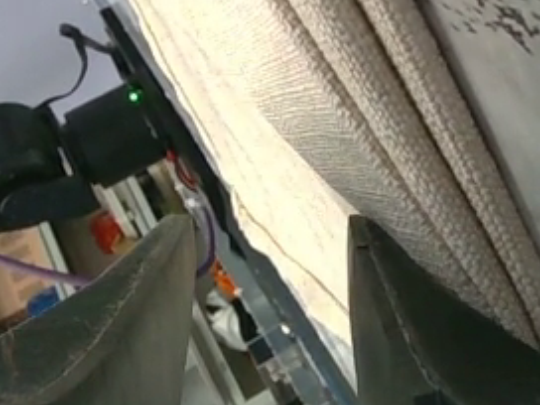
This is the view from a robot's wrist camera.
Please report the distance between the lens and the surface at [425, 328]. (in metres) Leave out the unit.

0.091

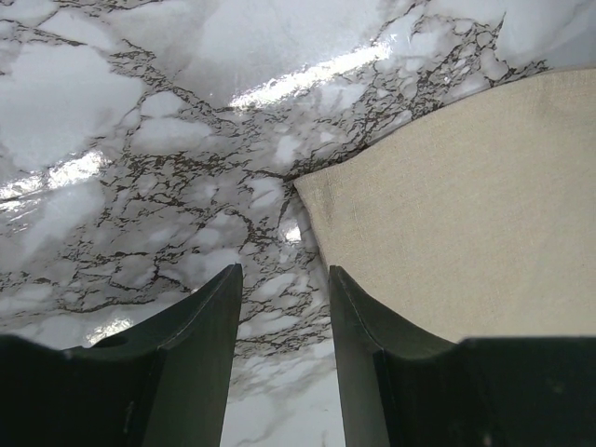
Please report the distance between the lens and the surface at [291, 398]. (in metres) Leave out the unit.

0.216

